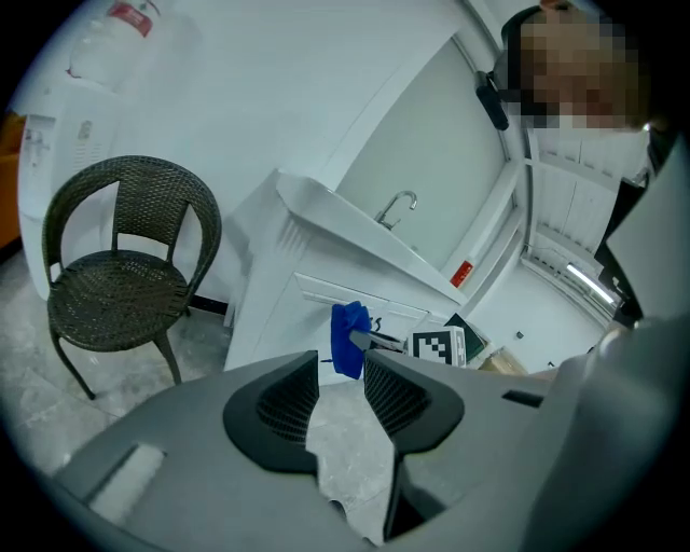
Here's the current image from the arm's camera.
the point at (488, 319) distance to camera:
286.0 centimetres
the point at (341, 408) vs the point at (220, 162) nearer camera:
the point at (220, 162)
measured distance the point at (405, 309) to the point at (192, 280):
64.3 centimetres
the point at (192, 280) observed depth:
33.5 centimetres
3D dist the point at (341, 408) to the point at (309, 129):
129.1 centimetres
